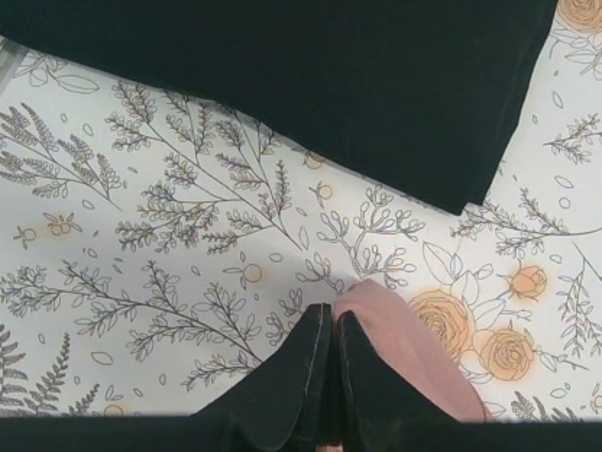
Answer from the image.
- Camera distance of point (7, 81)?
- Its depth is about 29.0 centimeters.
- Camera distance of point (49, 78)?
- Its depth is about 29.0 centimeters.
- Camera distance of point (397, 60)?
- Its depth is about 27.8 centimeters.
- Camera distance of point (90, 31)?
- Its depth is about 27.6 centimeters.
